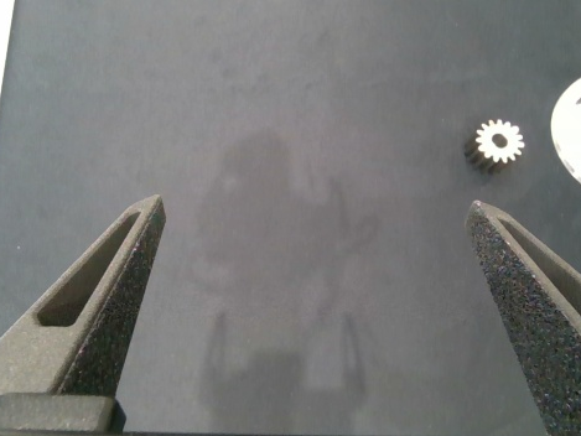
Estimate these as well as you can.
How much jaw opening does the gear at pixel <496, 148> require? 3.8 centimetres
